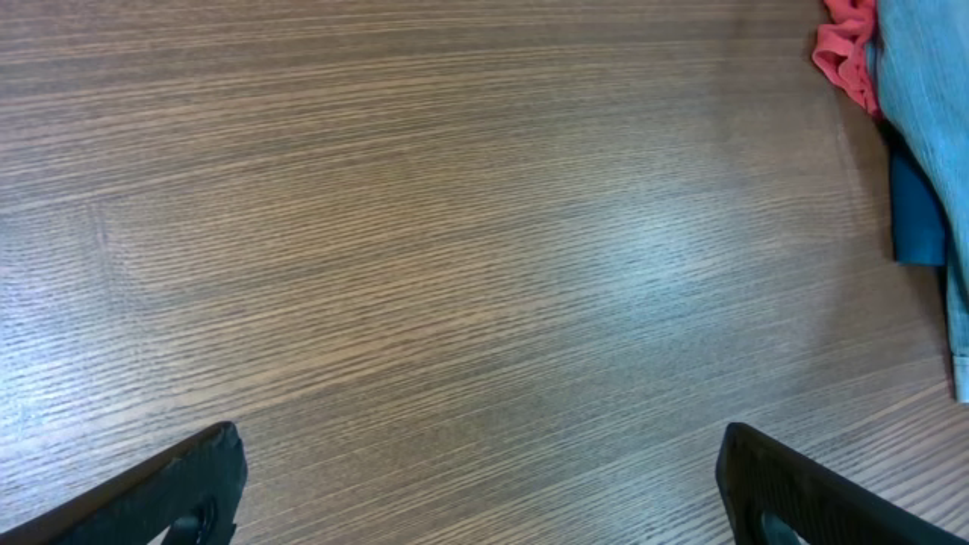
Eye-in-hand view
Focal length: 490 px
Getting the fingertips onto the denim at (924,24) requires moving 29.3 cm to the right, 7.8 cm up and 29.5 cm forward.
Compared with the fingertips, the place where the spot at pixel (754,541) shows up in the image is lower.
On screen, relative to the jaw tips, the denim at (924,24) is higher.
